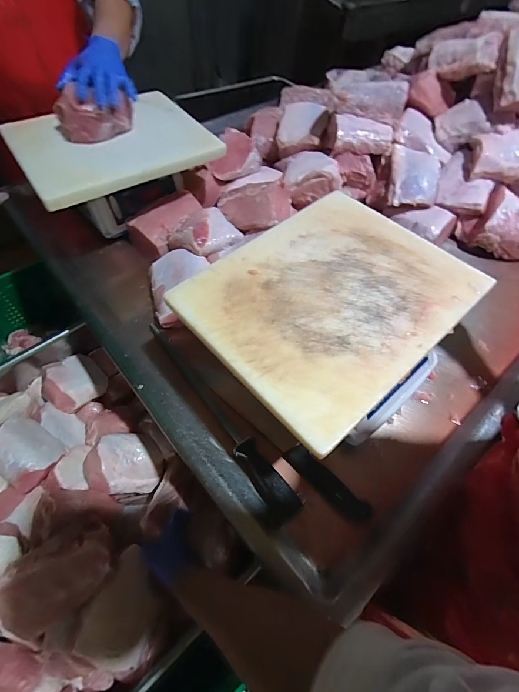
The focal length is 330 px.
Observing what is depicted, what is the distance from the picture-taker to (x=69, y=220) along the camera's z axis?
0.851 metres

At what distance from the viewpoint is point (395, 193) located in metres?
0.779

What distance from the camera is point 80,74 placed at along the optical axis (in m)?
0.651

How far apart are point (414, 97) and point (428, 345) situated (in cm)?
74.2

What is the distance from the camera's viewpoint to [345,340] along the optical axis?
16.86 inches

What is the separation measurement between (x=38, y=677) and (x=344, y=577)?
487 millimetres

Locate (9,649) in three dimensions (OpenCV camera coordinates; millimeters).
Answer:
(-393, 477, 510)

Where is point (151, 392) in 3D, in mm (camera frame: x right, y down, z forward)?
(-179, 77, 545)

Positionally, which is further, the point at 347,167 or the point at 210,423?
the point at 347,167

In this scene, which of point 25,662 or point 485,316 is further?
point 485,316

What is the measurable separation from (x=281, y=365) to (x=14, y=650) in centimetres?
62.3

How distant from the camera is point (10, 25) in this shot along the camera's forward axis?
2.437 ft

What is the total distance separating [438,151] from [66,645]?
47.28 inches

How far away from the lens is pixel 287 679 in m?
0.296

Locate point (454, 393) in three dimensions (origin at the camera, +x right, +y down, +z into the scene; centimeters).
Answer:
(34.7, 8.4, 60.1)

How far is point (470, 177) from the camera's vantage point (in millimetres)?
783

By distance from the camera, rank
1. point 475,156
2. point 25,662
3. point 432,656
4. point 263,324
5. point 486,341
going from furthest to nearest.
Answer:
1. point 475,156
2. point 486,341
3. point 25,662
4. point 263,324
5. point 432,656

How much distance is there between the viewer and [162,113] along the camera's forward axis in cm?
73.8

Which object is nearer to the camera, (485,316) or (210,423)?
(210,423)

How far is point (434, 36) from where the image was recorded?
88.3cm

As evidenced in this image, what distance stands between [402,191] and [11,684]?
3.733ft

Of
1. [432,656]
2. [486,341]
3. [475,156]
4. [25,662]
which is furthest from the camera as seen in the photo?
[475,156]

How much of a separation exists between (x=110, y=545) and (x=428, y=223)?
91.2 centimetres
